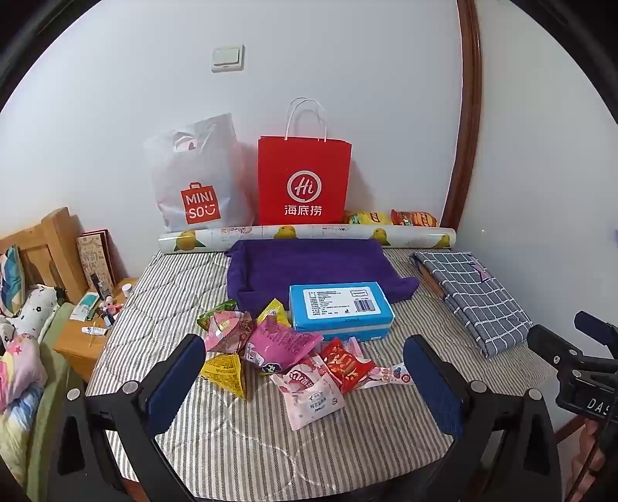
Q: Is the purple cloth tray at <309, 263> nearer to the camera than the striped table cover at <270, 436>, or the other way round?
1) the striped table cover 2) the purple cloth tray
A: 1
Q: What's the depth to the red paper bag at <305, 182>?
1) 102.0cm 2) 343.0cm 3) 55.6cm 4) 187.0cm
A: 3
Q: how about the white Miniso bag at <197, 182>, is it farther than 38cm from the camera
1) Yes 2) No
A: 1
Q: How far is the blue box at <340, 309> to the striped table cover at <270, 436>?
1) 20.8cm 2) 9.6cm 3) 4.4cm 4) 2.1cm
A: 1
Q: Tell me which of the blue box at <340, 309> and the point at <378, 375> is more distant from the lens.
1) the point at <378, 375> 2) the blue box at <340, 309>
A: 2
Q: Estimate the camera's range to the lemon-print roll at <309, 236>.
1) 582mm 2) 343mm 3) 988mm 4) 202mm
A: 1
